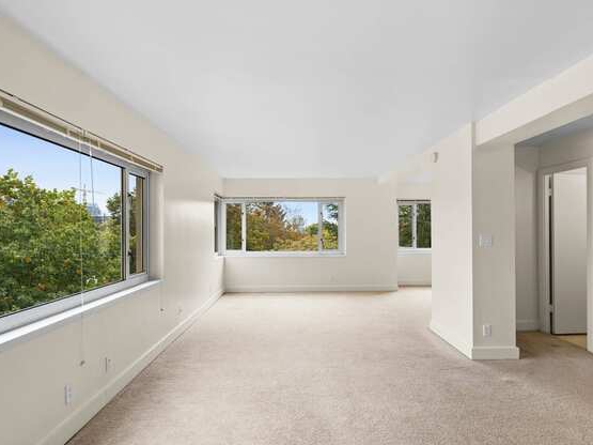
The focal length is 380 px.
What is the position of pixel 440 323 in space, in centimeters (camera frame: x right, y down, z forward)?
(169, 119, 454)

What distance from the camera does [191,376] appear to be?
3251 millimetres

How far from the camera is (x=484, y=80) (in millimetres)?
2628

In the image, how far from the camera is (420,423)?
247cm

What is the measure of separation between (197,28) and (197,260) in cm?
388

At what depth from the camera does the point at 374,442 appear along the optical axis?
2.25 metres

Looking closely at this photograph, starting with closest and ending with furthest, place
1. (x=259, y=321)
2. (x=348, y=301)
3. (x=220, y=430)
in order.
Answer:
1. (x=220, y=430)
2. (x=259, y=321)
3. (x=348, y=301)

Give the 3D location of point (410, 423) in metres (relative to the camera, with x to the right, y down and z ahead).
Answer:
(0.73, 1.29, 2.47)

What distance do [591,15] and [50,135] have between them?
2.97m

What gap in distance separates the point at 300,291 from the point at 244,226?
69.4 inches

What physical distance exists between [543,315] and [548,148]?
201 centimetres

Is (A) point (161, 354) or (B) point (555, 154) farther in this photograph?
(B) point (555, 154)

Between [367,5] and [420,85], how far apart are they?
113 cm

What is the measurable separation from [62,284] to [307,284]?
5.61 m

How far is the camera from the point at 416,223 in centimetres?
839

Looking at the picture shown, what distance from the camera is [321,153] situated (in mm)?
5156

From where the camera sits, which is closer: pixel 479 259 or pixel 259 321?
pixel 479 259

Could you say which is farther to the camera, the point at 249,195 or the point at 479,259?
the point at 249,195

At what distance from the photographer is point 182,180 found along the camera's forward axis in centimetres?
463

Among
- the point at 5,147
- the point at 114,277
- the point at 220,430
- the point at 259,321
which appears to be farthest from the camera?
the point at 259,321

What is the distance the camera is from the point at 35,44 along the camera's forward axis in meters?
2.02

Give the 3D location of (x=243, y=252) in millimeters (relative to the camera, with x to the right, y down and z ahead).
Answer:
(-1093, 623, 7837)

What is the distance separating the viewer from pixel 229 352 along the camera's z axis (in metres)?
3.89
